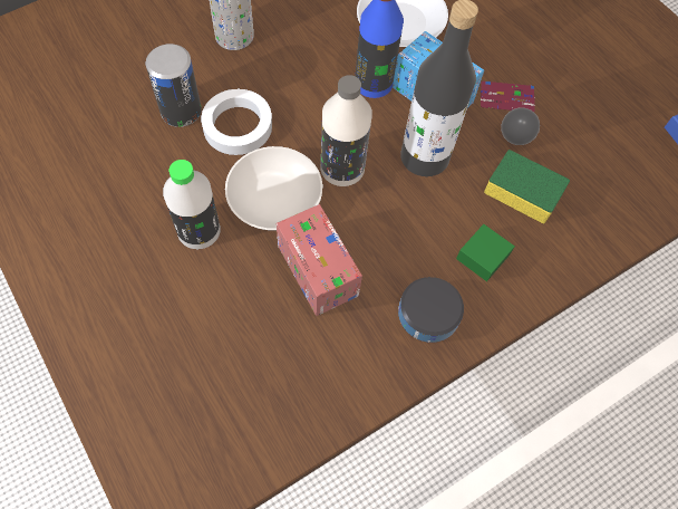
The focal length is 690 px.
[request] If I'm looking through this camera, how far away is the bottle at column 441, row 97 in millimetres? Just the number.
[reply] 899
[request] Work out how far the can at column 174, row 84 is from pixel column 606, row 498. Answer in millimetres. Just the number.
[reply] 1357
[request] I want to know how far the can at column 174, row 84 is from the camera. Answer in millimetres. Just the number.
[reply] 995
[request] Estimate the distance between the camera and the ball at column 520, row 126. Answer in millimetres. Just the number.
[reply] 1052
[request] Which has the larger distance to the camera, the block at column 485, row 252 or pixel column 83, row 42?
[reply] pixel column 83, row 42
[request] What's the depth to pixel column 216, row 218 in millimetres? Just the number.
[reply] 973
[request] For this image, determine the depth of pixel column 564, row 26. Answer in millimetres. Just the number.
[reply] 1212
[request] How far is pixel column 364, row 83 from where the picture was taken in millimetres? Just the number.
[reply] 1104
